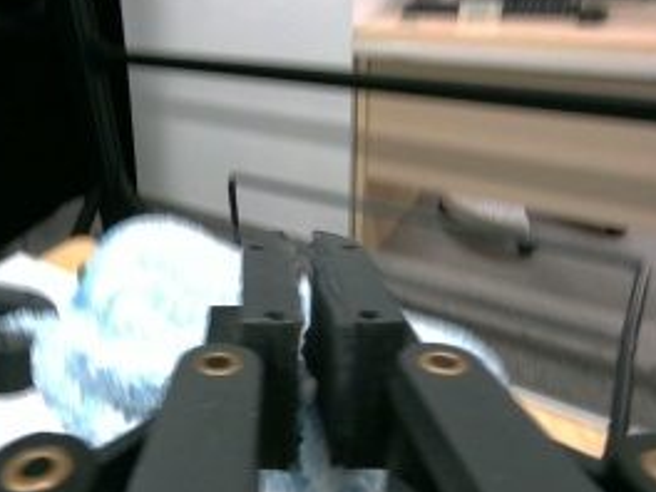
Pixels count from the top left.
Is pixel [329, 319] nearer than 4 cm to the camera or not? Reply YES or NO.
NO

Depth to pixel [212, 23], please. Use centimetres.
155.8

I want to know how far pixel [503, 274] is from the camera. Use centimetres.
177.6

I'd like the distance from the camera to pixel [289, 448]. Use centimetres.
8.1

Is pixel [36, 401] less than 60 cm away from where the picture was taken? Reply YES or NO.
YES

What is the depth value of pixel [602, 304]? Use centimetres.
165.1

